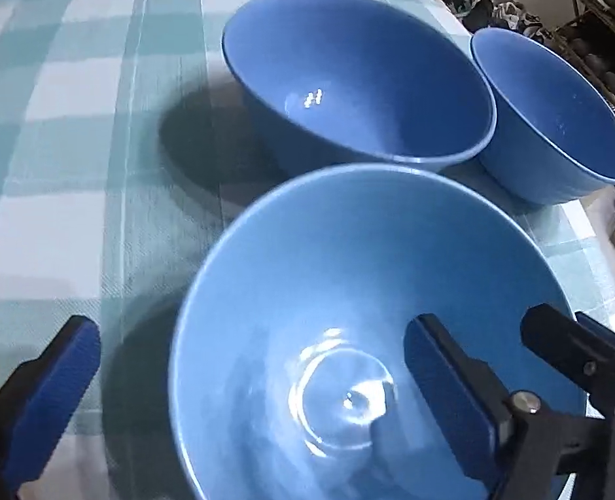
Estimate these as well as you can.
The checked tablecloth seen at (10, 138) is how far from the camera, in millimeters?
227 millimeters
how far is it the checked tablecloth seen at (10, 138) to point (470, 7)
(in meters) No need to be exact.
1.84 meters
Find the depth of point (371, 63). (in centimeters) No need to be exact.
27 centimeters
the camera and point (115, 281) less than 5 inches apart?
no
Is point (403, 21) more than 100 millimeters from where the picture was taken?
yes
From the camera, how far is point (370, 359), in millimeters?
205 millimeters
